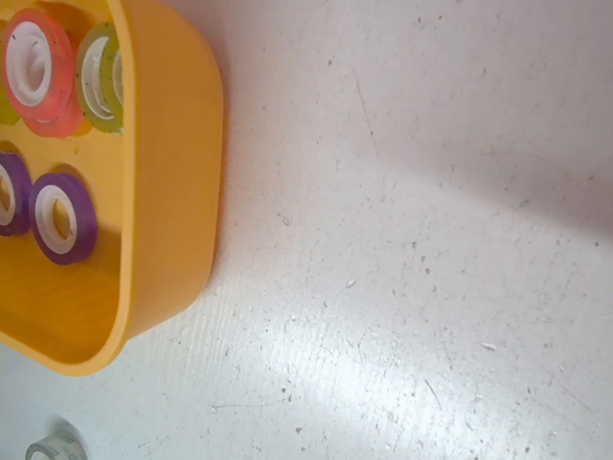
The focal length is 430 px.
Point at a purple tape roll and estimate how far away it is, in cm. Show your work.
Location: (60, 190)
Opposite edges: (65, 174), (65, 264)
Size in the image = 264 − 174 = 90 px
Actual size ≈ 5.2 cm
Distance = focal length × actual size ÷ size in the image = 430 × 5.2 ÷ 90 = 24.8 cm
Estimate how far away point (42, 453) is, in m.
0.306
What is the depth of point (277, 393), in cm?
22.0
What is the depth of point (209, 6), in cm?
20.2
